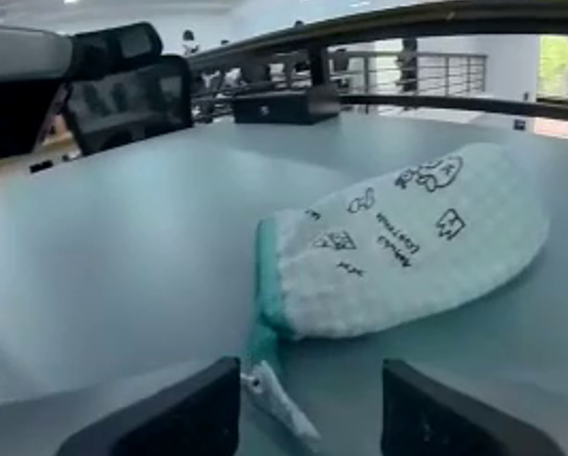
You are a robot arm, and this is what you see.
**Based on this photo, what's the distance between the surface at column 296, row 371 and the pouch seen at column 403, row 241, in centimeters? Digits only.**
10.0

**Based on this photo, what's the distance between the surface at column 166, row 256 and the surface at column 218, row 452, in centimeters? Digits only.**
21.5

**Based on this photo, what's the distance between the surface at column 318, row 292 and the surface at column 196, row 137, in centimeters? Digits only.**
67.2

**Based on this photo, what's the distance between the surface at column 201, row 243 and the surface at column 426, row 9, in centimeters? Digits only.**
73.1

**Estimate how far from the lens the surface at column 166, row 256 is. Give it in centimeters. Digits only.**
27.7

